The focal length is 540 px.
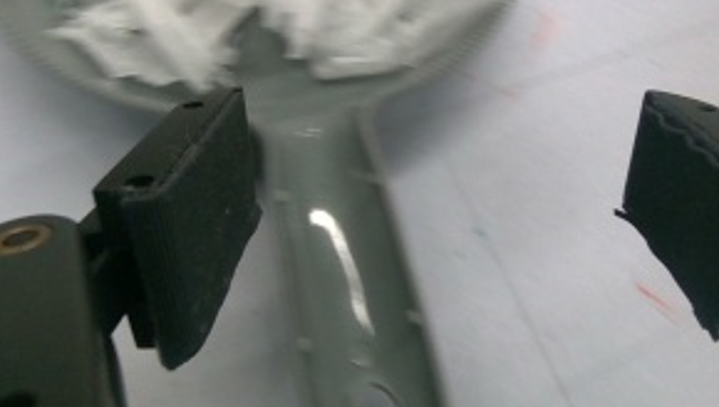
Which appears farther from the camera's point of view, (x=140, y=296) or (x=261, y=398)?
(x=261, y=398)

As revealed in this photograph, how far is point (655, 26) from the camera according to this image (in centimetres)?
19.7

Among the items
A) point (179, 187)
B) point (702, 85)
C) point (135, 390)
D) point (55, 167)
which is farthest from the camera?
point (702, 85)

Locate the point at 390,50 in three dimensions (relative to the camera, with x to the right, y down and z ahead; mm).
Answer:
(10, -49, 172)

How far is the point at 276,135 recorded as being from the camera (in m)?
0.152

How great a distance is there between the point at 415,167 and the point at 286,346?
0.212 feet

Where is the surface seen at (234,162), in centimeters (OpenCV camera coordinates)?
(-2.2, -0.8, 10.0)

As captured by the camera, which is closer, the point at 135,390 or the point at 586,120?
the point at 135,390

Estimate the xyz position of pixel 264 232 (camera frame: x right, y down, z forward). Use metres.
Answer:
(-0.027, 0.008, 0.158)

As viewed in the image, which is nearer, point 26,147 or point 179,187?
point 179,187

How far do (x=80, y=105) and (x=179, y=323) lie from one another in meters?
0.115

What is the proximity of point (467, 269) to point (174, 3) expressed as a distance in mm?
123

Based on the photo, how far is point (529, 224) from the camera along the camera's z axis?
0.163 metres

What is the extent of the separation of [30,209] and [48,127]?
0.026 metres

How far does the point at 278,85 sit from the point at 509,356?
0.107 meters

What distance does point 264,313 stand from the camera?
150 millimetres

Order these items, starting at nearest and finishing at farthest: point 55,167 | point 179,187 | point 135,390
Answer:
point 179,187 < point 135,390 < point 55,167

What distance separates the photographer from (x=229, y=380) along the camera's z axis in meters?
0.143

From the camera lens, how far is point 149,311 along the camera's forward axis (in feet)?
0.271

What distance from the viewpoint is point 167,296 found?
0.264ft

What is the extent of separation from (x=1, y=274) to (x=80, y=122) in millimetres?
111

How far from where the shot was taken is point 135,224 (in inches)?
2.96

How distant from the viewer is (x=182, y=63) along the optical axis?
0.168 meters
